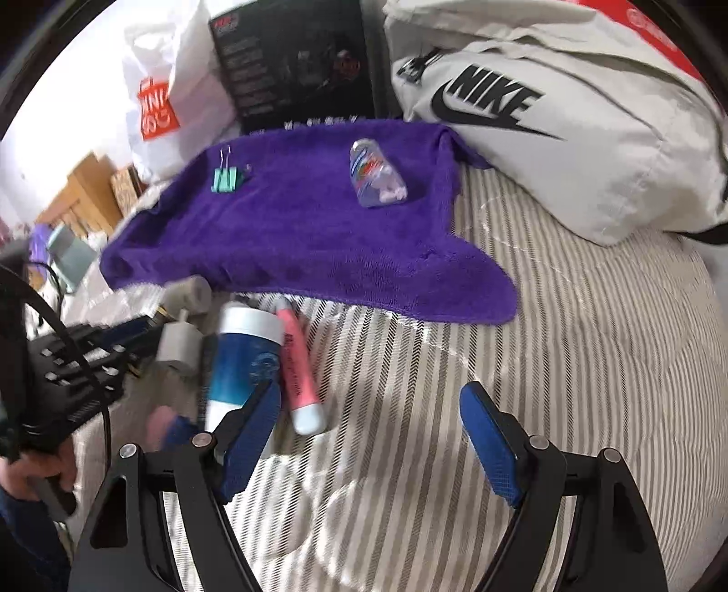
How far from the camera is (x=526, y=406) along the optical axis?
129 millimetres

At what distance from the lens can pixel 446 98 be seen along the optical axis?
0.208 metres

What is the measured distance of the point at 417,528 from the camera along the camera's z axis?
104 mm

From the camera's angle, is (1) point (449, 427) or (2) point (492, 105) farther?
(2) point (492, 105)

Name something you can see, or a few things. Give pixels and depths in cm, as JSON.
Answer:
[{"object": "blue-and-white cylinder", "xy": [243, 359], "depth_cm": 12.3}]

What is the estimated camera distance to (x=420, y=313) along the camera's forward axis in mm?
159

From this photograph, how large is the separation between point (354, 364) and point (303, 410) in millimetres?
39

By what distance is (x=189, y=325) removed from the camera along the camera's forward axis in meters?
0.160

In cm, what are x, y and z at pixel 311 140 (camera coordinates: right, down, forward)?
(-6.8, -19.6, 27.7)

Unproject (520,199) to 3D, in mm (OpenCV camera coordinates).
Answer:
(140, -102, 218)

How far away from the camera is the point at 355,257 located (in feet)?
0.480

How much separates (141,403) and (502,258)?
0.964 ft

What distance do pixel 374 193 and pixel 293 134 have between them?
0.541 ft

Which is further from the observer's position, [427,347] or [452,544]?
[427,347]

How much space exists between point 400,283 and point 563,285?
123mm

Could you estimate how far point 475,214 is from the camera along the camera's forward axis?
0.211 meters

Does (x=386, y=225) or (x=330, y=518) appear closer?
(x=330, y=518)

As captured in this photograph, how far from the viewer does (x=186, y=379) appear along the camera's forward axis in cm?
16.2
